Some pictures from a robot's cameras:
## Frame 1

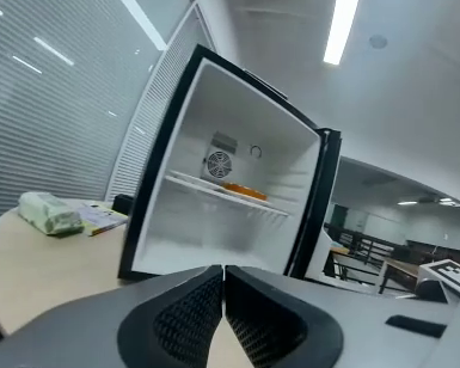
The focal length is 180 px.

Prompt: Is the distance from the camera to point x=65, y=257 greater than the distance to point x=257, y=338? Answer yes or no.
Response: Yes

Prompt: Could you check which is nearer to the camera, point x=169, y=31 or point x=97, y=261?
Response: That would be point x=97, y=261.

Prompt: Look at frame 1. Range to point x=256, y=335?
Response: The camera is 7.7 centimetres from point x=256, y=335.

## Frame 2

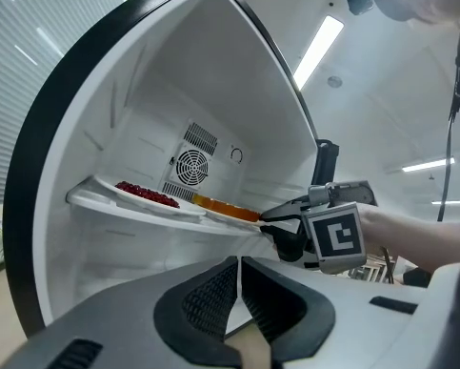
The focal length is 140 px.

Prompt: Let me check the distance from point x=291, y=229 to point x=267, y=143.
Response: Straight line: 23.1 centimetres.

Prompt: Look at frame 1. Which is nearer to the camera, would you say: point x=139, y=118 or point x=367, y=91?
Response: Point x=139, y=118.

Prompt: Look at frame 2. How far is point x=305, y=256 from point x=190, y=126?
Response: That's roughly 34.3 centimetres.

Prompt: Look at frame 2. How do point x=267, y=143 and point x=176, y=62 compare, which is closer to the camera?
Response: It looks like point x=176, y=62 is nearer.

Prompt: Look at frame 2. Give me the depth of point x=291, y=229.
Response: Maybe 30.6 centimetres.

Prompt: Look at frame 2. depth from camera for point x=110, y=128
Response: Close to 17.4 centimetres.

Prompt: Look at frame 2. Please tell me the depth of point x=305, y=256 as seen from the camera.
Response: Its depth is about 18.9 centimetres.

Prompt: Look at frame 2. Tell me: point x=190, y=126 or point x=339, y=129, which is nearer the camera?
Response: The closer one is point x=190, y=126.

